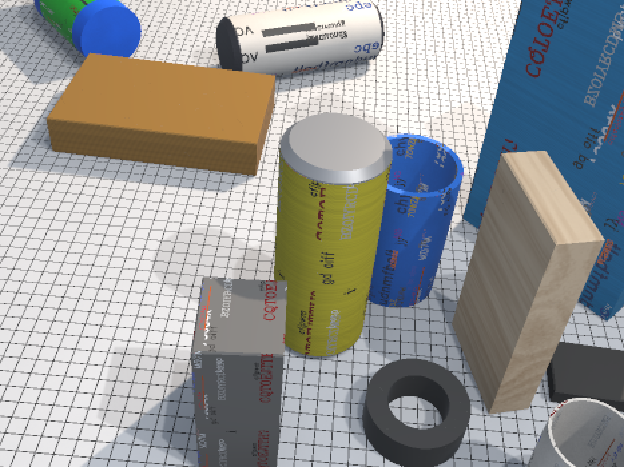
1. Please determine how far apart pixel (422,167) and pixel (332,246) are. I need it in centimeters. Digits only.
10.8
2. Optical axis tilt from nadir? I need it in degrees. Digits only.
46
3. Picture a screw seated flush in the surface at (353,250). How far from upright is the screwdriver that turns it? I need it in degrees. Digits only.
90
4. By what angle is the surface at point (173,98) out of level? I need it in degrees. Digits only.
0
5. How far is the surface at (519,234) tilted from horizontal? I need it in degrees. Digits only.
90
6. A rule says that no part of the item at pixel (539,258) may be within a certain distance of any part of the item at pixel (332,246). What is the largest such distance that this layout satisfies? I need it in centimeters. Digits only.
5.4
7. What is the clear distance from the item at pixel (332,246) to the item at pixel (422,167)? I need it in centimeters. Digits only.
0.8
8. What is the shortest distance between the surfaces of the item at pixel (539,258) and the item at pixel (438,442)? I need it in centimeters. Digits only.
1.5
